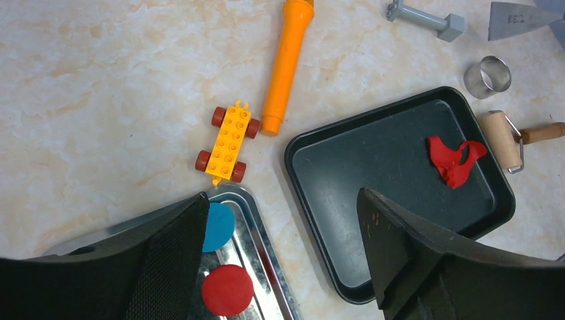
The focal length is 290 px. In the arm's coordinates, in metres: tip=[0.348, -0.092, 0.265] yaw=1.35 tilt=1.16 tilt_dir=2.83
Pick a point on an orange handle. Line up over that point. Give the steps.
Orange handle: at (281, 78)
Where the gripper would land: (248, 225)
Error right in the image ~ 0.034 m
Error up in the image ~ 0.200 m
Image right, in the arm's axes = (cos(yaw), sin(yaw)) = (cos(1.35), sin(1.35)) = (0.219, 0.976)
Image up, in the arm's axes = (-sin(yaw), cos(yaw)) = (-0.976, 0.219)
Move = error right * image right + error up * image up = 0.034 * (0.219, 0.976) + 0.200 * (-0.976, 0.219) = (-0.188, 0.077) m
Target = tip + move = (0.348, -0.092) + (-0.188, 0.077) = (0.160, -0.015) m
Length of the move = sqrt((-0.188)**2 + 0.077**2) = 0.203 m
Lined up before moving (within 0.02 m)? 0.203 >= 0.02, so no
